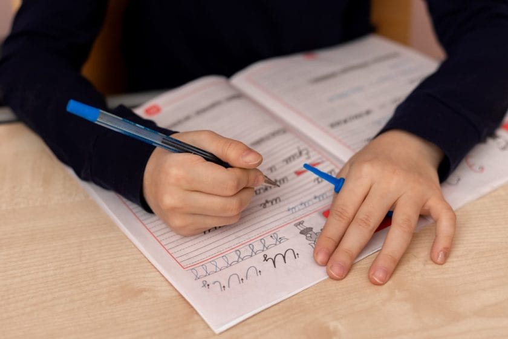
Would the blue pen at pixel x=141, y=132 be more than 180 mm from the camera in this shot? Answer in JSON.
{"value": true}
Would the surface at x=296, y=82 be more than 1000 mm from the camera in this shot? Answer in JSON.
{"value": false}
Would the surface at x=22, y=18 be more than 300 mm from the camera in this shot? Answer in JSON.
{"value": true}
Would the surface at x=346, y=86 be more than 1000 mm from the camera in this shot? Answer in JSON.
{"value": false}
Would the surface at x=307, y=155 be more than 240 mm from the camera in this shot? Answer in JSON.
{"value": true}
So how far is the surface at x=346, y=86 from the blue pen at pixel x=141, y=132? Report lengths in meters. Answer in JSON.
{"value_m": 0.196}
